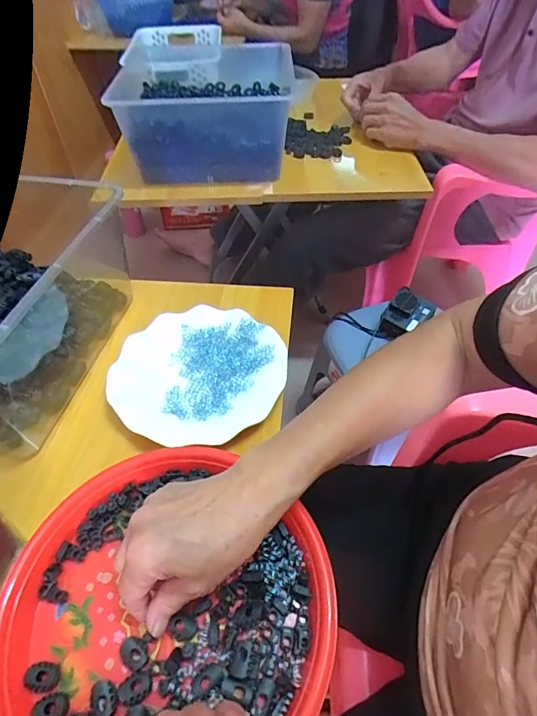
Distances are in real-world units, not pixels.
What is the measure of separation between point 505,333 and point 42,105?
1.56 m

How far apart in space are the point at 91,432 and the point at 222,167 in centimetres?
51.5

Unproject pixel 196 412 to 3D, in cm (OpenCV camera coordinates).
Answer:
(-7.4, 5.7, 43.2)

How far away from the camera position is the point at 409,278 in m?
1.00

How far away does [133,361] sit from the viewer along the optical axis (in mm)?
460

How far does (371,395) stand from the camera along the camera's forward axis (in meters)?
0.31

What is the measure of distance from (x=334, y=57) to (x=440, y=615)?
64.81 inches

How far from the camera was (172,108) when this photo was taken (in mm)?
631

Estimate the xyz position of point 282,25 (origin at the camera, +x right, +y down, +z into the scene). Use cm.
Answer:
(4.5, -108.3, 136.0)

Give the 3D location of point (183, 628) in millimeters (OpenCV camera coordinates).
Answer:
(-64, 201, 311)

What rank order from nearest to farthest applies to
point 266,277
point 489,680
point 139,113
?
point 489,680 < point 139,113 < point 266,277

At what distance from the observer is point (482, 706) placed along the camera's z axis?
26.2cm

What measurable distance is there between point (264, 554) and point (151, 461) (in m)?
0.13

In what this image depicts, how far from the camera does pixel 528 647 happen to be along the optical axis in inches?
9.94

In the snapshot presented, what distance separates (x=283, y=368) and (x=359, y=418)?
0.15 metres

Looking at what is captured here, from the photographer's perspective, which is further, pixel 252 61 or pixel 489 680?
pixel 252 61

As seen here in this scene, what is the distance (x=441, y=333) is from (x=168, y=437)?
10.44 inches

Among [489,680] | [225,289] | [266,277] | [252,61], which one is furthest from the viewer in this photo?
[266,277]

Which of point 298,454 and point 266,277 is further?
point 266,277

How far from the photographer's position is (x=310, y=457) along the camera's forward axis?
0.949 feet

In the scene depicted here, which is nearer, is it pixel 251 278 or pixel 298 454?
pixel 298 454

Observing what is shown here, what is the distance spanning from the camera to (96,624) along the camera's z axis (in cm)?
31.6

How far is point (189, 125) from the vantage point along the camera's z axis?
2.151 ft
